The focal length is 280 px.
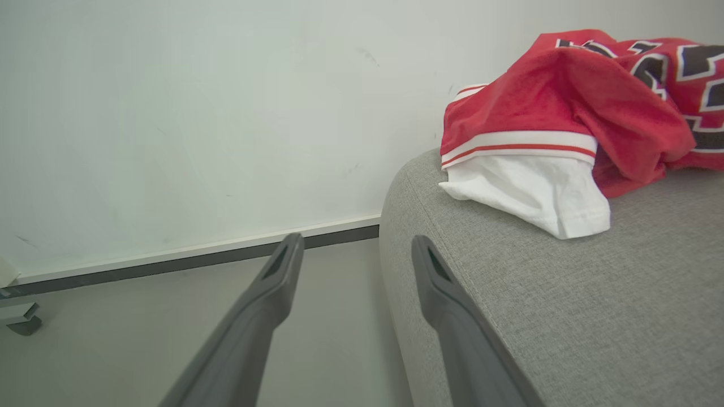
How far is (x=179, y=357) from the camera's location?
0.540 m

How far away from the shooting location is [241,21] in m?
0.453

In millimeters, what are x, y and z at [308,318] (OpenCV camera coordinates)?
(-111, 197, 582)

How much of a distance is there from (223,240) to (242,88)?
1.246 feet

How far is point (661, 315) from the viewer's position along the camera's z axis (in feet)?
0.441

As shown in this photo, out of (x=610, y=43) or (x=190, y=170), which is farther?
(x=190, y=170)

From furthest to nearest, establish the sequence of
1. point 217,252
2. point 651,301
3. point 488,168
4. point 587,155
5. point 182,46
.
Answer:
point 217,252 → point 182,46 → point 488,168 → point 587,155 → point 651,301

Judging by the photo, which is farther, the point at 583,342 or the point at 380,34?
the point at 380,34

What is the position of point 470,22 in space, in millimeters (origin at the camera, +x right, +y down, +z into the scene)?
(197, -364, 483)

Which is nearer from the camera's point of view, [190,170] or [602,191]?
[602,191]

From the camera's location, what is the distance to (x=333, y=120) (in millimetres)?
565

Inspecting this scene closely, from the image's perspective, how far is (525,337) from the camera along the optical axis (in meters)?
0.159

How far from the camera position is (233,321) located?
0.070m

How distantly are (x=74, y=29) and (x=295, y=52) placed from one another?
1.214ft

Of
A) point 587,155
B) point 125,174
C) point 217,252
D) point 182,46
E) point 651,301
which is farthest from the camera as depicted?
point 217,252

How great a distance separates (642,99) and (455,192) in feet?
0.438

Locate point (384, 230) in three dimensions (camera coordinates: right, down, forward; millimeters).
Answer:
(32, 7, 384)

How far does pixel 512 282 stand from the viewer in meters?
0.183

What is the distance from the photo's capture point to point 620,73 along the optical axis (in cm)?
15.3

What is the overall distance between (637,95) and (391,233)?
242 millimetres

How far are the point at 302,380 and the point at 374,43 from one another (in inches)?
24.16

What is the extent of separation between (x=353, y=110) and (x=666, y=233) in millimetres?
503

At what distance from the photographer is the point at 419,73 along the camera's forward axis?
20.76 inches
